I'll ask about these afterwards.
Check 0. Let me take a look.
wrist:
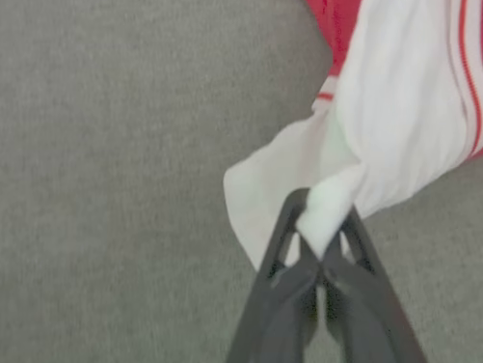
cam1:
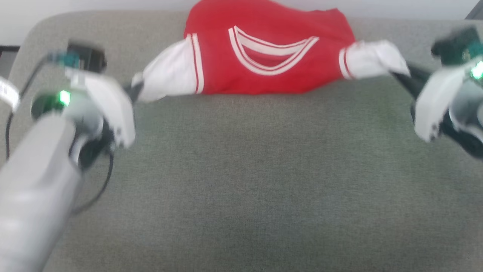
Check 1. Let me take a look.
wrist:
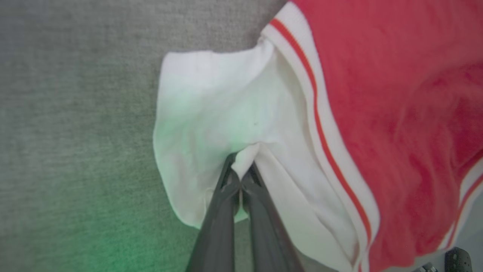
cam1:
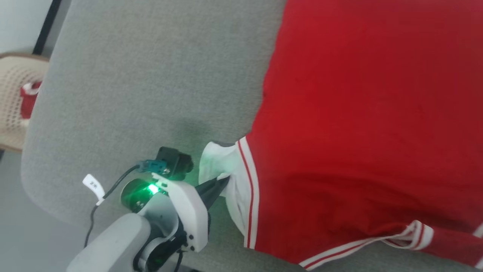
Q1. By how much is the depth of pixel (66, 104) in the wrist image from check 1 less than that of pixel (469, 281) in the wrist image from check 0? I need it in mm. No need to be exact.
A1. 130

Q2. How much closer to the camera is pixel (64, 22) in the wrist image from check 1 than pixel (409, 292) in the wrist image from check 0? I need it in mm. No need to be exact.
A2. 130

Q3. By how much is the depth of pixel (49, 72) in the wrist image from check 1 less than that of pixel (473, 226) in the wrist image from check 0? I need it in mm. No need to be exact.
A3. 142

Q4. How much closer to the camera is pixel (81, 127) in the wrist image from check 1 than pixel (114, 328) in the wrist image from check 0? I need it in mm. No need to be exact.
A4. 136

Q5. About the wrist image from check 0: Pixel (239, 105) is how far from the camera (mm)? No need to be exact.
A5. 252

